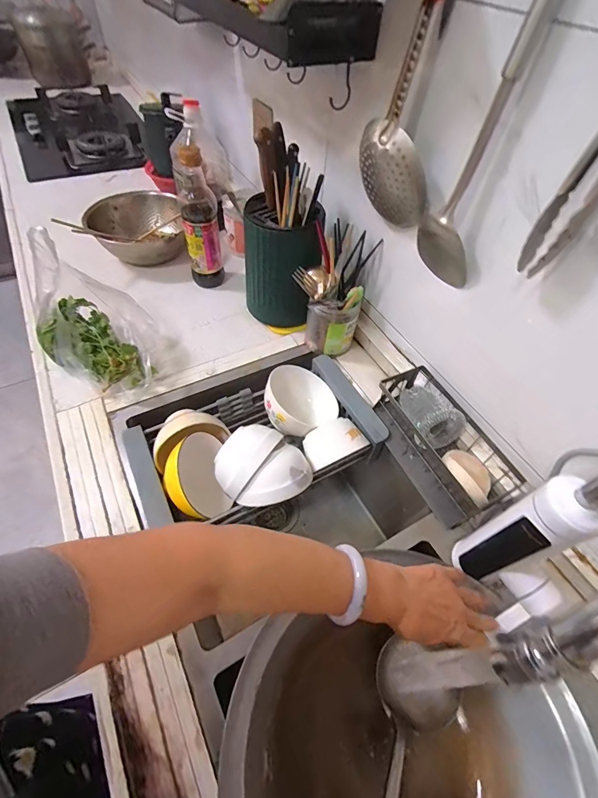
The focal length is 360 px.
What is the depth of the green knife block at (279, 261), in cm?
71.4
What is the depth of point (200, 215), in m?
0.707
